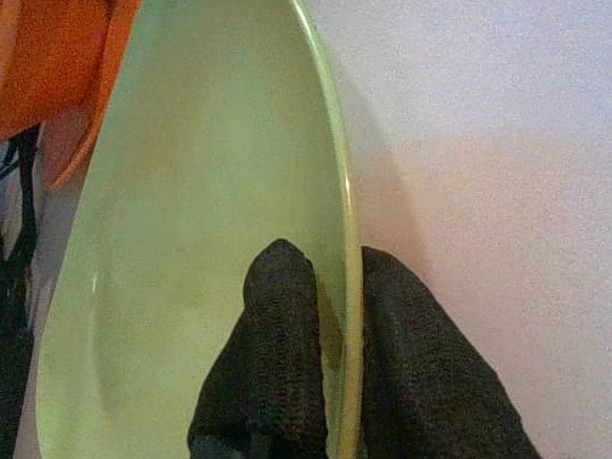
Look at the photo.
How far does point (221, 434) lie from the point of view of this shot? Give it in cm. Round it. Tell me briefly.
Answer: It's roughly 6 cm from the lens.
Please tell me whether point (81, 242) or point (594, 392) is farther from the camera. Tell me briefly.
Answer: Farther: point (81, 242)
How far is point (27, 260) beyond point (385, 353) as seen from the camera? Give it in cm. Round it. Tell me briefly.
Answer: About 33 cm further away.
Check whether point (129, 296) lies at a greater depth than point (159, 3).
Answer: yes
